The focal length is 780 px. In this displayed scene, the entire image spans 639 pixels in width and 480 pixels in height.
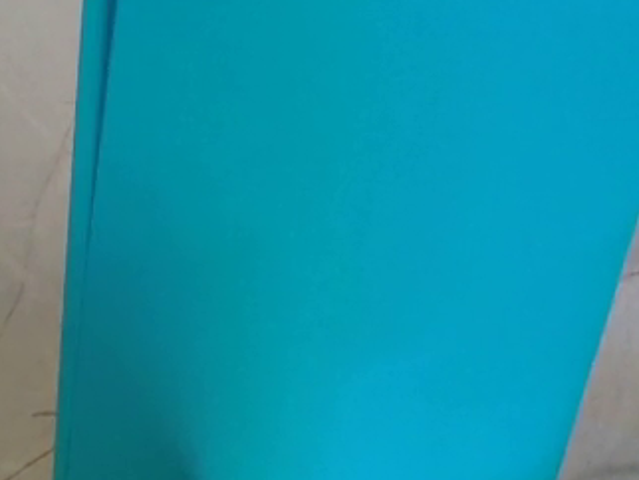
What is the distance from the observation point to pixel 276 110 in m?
0.083

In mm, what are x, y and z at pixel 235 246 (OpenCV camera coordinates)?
(-9, 1, 84)

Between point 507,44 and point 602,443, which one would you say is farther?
point 602,443

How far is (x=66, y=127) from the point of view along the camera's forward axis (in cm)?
6.8

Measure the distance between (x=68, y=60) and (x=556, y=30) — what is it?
7.3cm

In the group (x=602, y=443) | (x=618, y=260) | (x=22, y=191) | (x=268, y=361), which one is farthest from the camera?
(x=602, y=443)

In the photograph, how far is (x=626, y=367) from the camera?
0.533 ft

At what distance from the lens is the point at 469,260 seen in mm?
113

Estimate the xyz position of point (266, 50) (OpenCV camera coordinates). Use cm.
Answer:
(-0.6, -1.9, 8.0)

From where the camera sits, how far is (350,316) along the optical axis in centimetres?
9.9

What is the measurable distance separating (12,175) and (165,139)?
0.052ft

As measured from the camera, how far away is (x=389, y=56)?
0.092 metres

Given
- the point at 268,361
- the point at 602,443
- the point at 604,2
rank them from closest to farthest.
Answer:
the point at 268,361, the point at 604,2, the point at 602,443

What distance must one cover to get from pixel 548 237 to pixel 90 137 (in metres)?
0.079

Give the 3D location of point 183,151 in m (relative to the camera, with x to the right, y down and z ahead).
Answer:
(-0.014, -0.009, 0.076)

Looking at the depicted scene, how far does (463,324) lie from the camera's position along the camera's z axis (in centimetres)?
11.6

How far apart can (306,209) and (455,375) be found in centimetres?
4.3

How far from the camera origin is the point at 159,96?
7.3cm

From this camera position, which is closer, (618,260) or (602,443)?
(618,260)

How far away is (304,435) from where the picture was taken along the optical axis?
0.099 m

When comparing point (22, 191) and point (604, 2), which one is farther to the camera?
point (604, 2)

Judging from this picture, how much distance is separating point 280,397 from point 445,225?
0.032 m

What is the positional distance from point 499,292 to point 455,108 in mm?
32
